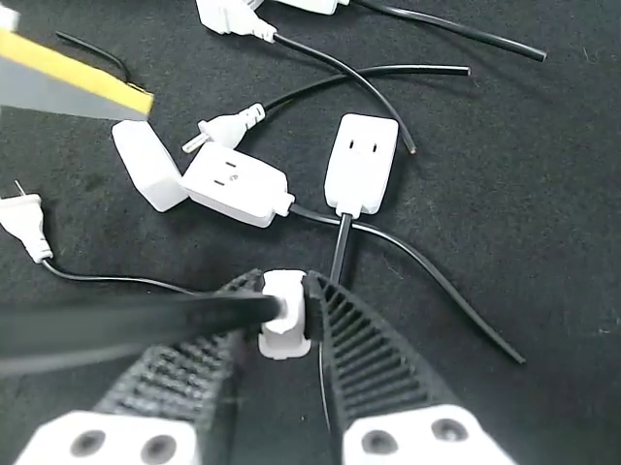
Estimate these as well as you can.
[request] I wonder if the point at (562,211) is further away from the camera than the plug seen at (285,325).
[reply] yes
